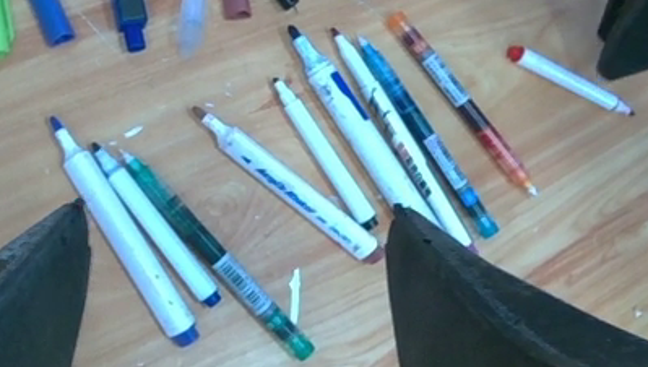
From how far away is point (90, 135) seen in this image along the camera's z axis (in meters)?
0.30

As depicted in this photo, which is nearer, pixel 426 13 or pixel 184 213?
pixel 184 213

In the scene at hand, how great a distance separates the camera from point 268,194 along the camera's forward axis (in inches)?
12.94

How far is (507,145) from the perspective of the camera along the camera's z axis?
15.01 inches

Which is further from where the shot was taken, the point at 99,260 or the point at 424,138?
the point at 424,138

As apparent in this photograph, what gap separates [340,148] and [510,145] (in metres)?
0.10

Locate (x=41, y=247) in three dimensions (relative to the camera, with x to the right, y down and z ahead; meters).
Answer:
(-0.046, 0.010, 0.110)

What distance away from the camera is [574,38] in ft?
1.39

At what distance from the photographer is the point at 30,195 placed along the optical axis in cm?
28.4

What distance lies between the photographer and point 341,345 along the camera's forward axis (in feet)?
1.09

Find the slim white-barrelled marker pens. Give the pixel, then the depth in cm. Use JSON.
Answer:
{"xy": [294, 190], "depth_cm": 32.4}

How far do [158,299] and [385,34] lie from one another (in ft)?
0.59

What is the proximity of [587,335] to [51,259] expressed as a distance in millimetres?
79

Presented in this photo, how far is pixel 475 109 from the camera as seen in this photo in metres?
0.38

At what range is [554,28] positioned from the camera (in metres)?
0.42

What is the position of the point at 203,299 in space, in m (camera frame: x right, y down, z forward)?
(-0.052, 0.049, 0.299)

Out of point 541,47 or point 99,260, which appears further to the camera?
point 541,47

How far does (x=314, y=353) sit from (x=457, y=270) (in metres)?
0.23
